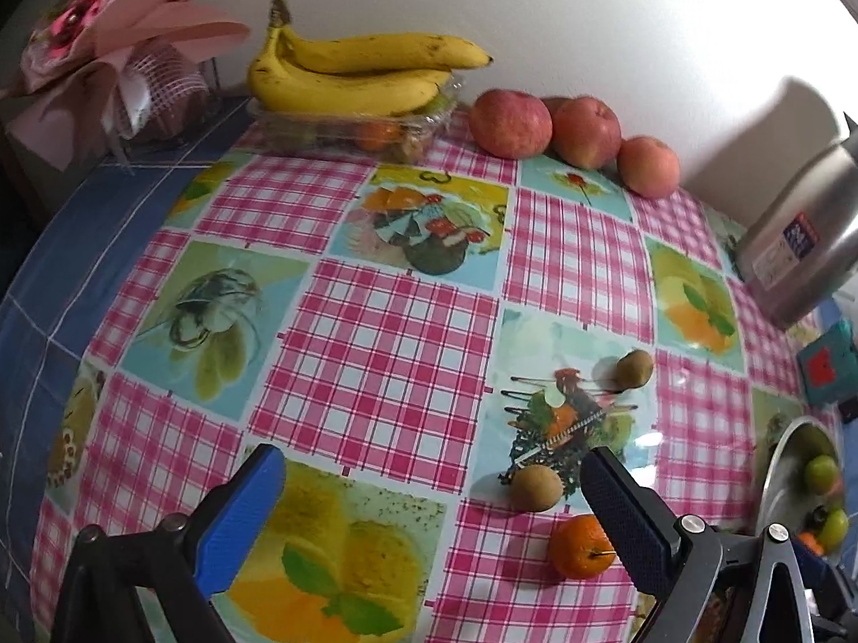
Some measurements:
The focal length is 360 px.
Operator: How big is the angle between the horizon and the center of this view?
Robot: 61°
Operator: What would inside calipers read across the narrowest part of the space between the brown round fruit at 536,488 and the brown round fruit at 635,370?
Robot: 83 mm
